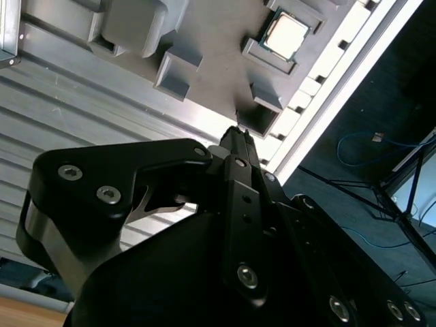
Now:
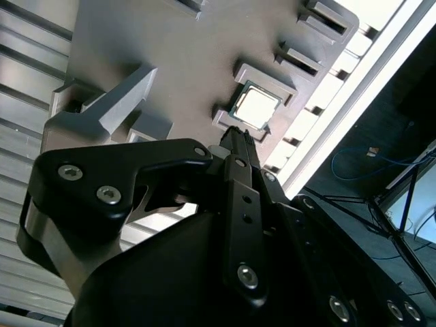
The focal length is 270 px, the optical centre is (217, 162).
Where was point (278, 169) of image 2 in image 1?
[302, 110]
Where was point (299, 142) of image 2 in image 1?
[324, 79]
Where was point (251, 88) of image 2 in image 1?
[282, 14]
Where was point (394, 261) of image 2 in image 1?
[399, 250]
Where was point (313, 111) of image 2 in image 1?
[339, 45]
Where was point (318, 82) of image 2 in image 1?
[347, 10]
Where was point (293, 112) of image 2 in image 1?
[320, 44]
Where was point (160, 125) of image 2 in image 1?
[190, 57]
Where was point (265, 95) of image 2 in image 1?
[295, 22]
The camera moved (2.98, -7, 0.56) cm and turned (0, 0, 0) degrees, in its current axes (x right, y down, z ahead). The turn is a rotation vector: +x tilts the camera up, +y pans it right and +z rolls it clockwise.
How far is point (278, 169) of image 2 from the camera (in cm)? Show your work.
In image 1: (302, 110)
Lens distortion: small
With the camera's turn undone = (302, 110) rotated by (0, 0, 0) degrees = (302, 110)
Disparity in y = 110 − 169 = -59 px
Pixels from centre = 110 − 162 = -52 px
Depth = (focal length × move down − pixels from centre × move ahead) ÷ disparity = (270 × (-7) − (-52) × 0.56) ÷ (-59) = (-1890 − (-29.12)) ÷ (-59) = -1860.88 ÷ (-59) = 31.5 cm
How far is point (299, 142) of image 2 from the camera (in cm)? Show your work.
In image 1: (324, 79)
Lens distortion: small
With the camera's turn undone = (324, 79) rotated by (0, 0, 0) degrees = (324, 79)
Disparity in y = 79 − 142 = -63 px
Pixels from centre = 79 − 162 = -83 px
Depth = (focal length × move down − pixels from centre × move ahead) ÷ disparity = (270 × (-7) − (-83) × 0.56) ÷ (-63) = (-1890 − (-46.48)) ÷ (-63) = -1843.52 ÷ (-63) = 29.3 cm
